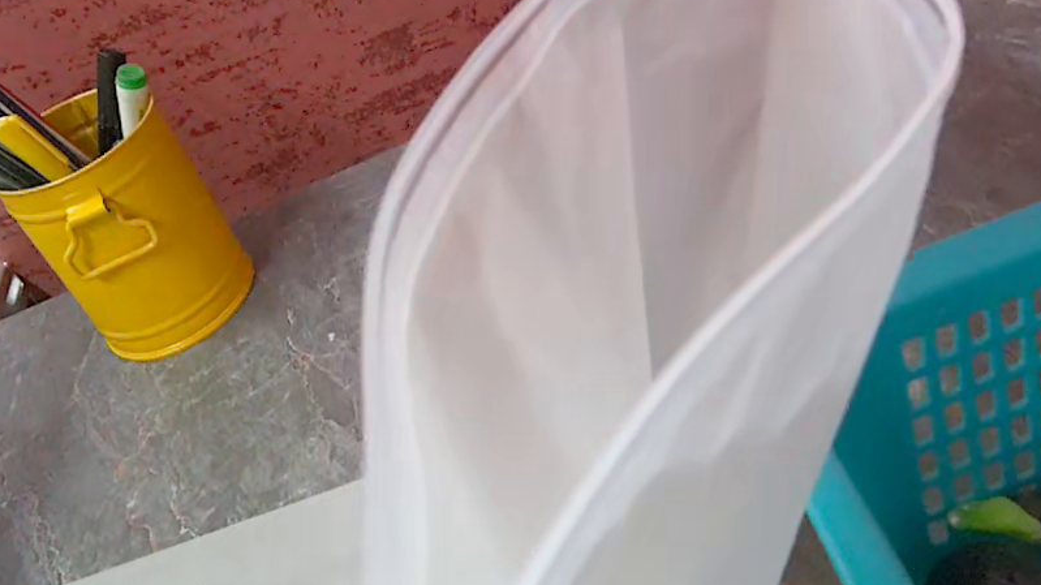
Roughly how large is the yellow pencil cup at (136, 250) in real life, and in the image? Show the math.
Physical size ≈ 11.0 cm
Edge pixels: (86, 165), (193, 344)
Size in pixels = √((193 - 86)² + (344 - 165)²) = 209 px
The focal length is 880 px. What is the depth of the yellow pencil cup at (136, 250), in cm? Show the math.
Distance = focal length · physical size / size in pixels = 880 · 11.0 / 209 = 46.3 cm
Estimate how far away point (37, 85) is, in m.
0.570
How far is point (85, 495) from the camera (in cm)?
43.6
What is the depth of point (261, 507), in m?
0.401
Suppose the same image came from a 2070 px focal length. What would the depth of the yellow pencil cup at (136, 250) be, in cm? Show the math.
Distance = focal length · physical size / size in pixels = 2070 · 11.0 / 209 = 108.9 cm
